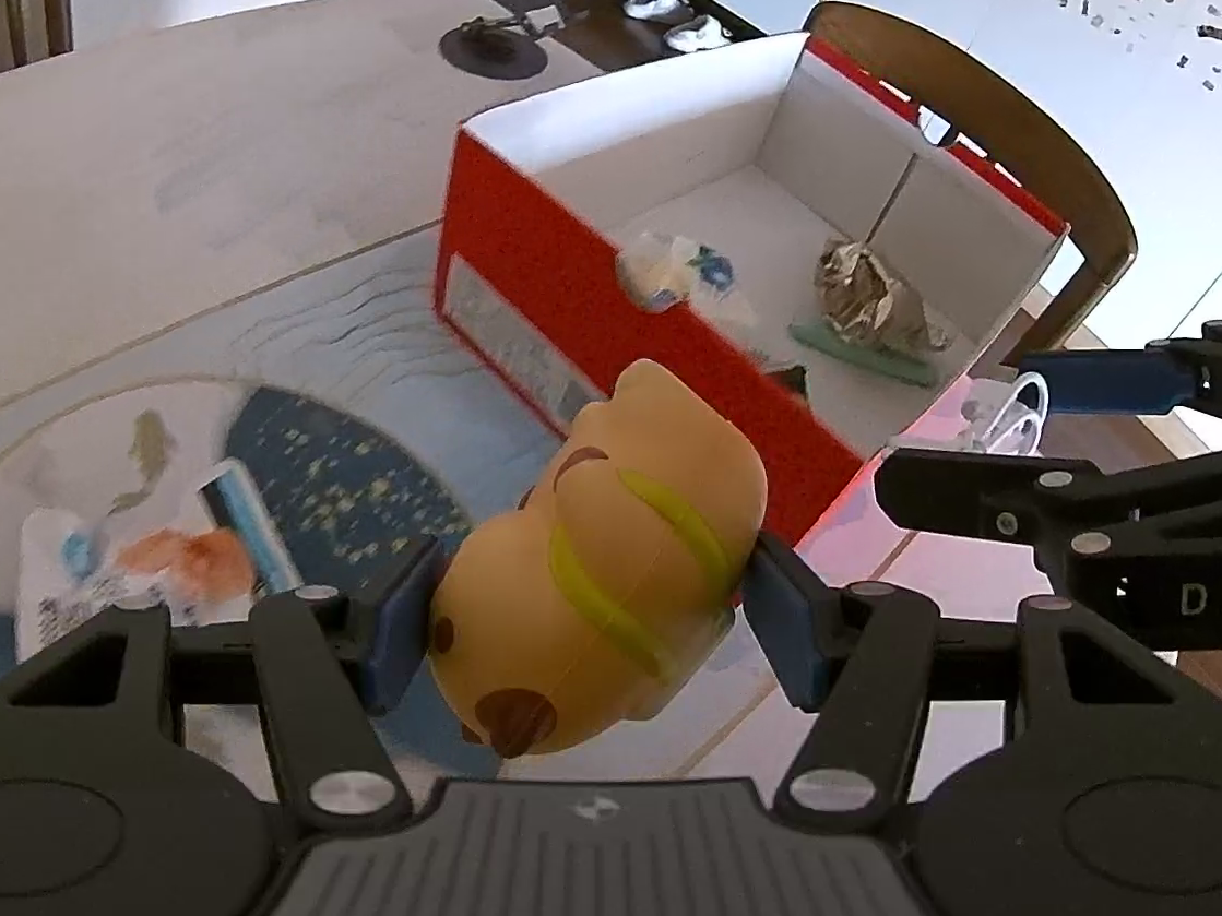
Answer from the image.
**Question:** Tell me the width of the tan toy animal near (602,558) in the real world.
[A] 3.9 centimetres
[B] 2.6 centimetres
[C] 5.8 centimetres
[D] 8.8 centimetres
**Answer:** [A]

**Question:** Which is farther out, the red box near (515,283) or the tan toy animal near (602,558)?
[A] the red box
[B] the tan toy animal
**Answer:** [A]

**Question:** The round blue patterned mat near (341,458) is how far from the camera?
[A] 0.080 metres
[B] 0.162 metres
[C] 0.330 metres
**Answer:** [C]

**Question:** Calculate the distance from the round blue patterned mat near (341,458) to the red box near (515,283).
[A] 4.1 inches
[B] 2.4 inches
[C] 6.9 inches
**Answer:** [A]

